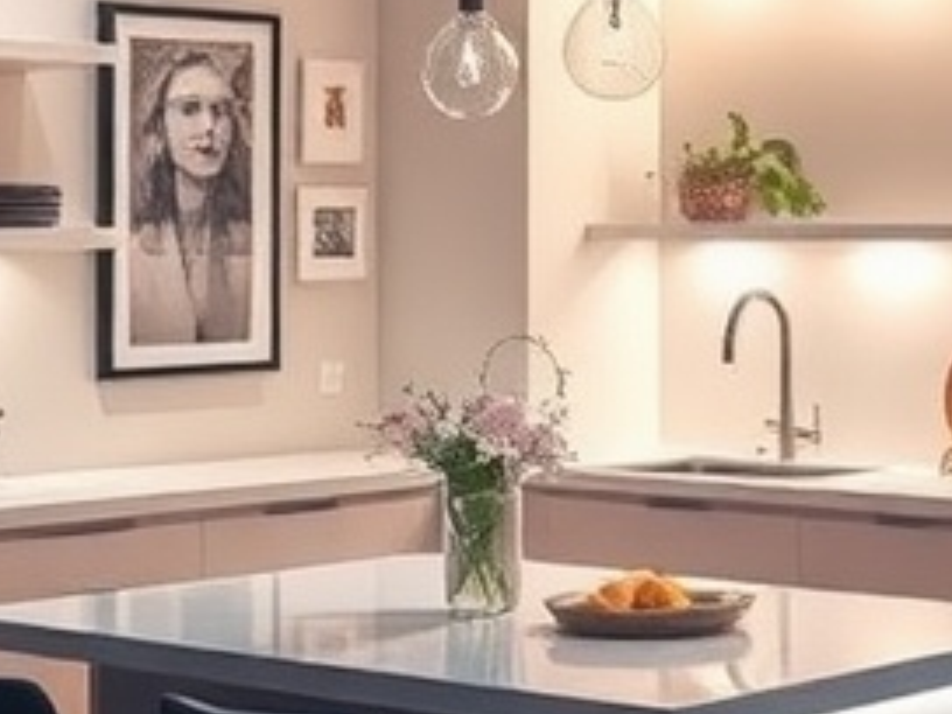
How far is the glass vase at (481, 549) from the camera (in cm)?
463.7
